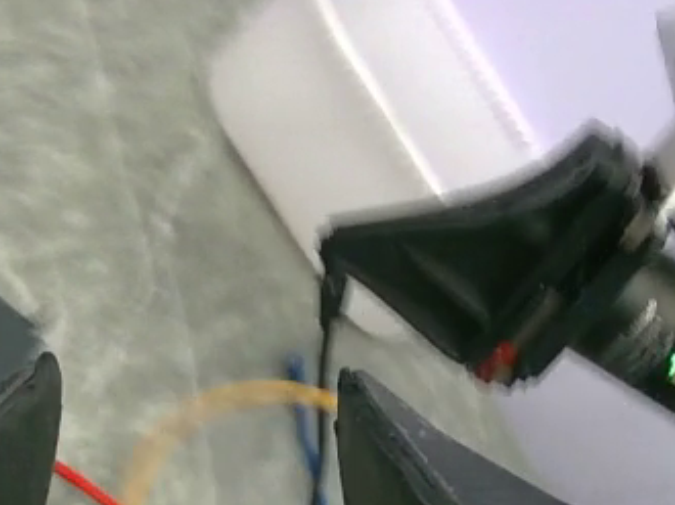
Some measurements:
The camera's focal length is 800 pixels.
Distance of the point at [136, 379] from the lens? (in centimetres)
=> 48.1 centimeters
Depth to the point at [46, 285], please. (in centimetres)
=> 45.6 centimeters
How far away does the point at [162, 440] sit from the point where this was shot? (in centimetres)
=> 47.6 centimeters
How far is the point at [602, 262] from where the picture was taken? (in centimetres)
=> 30.7 centimeters
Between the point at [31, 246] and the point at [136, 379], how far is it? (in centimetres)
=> 10.3 centimeters
